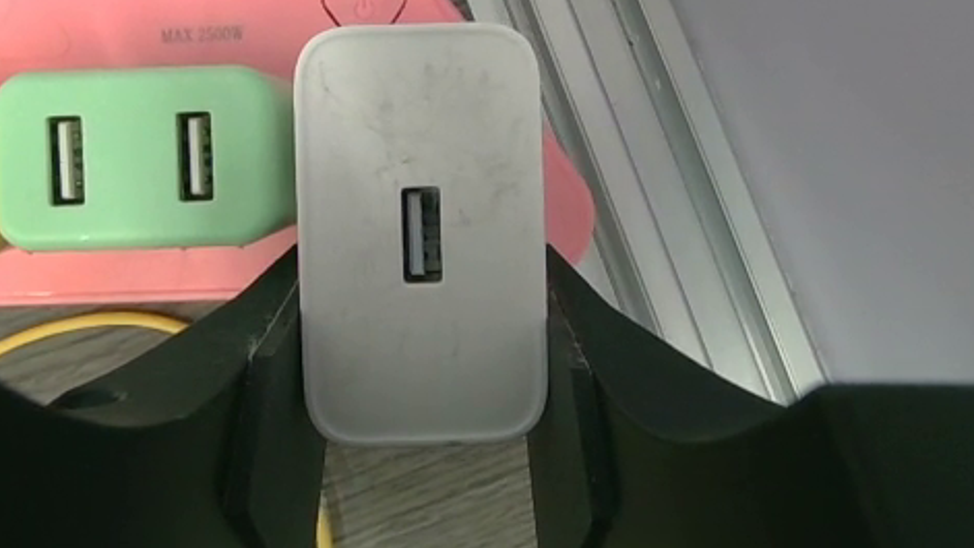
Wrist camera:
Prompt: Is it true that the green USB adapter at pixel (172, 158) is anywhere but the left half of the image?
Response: No

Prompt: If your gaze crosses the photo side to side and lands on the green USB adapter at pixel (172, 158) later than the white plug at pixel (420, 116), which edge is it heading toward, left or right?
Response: Left

